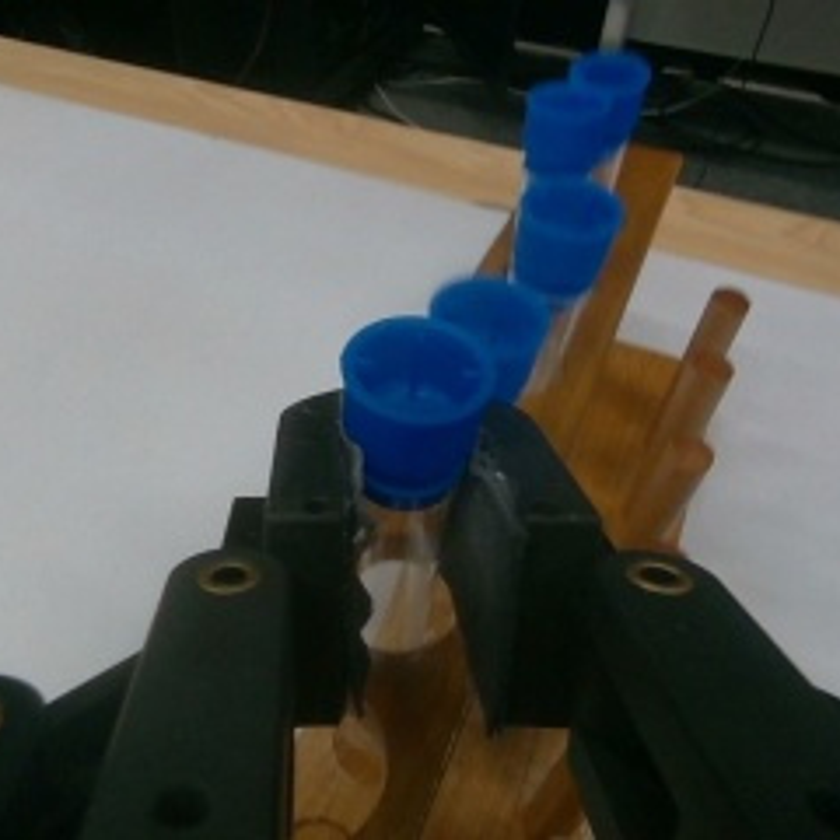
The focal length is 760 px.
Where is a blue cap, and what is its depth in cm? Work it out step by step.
Location: (390, 358)
Edges: (416, 320), (416, 505)
Apparent span = 505 - 320 = 185 px
Physical span ≈ 2.1 cm
Distance = focal length × physical span / apparent span = 760 × 2.1 / 185 = 8.6 cm
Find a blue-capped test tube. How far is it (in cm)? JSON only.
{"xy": [568, 222], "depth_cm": 12.4}
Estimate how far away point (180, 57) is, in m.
1.528
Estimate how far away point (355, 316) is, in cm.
30.2
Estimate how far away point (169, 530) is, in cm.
23.3
